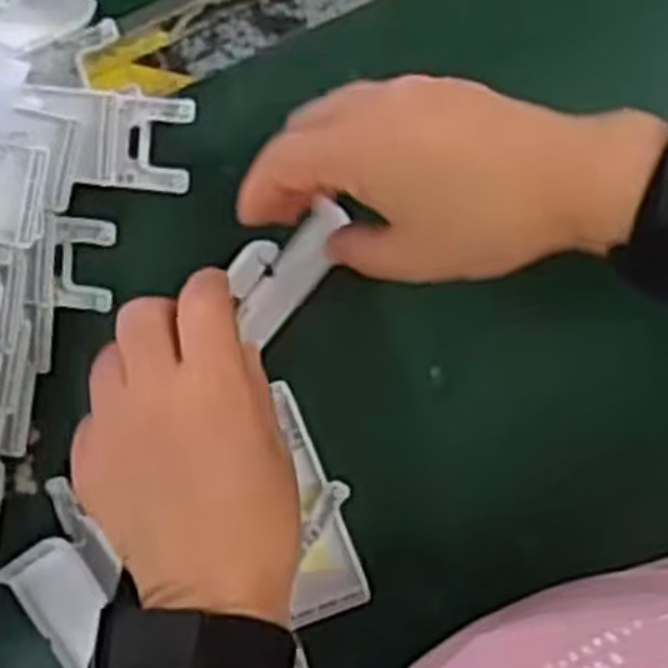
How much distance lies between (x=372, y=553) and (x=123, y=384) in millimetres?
157

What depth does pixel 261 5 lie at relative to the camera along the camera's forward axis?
0.490 meters

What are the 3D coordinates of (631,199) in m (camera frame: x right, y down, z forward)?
(0.095, -0.043, 0.354)

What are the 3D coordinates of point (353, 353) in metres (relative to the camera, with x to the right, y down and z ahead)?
(0.009, 0.009, 0.499)

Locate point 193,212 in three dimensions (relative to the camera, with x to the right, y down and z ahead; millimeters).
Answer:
(-62, -53, 488)

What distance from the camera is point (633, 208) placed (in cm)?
35.4

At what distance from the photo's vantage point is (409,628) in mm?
502

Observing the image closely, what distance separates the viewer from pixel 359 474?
1.652 feet

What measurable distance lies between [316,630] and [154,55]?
26.8cm

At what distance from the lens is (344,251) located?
1.425ft

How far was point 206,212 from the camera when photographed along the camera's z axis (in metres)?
0.488

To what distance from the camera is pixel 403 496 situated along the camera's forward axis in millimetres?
504

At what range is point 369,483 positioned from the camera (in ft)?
1.652

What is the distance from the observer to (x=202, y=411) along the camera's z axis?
0.389 meters
